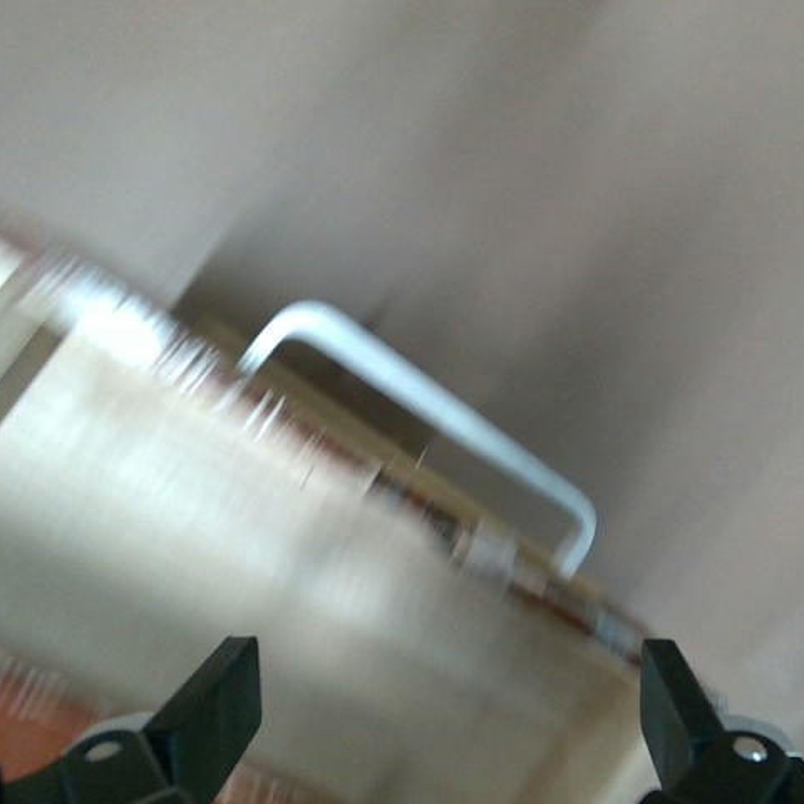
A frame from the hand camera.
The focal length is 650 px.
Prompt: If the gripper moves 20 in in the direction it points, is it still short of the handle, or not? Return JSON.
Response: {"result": false}

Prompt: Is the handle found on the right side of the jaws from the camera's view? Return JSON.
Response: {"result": false}

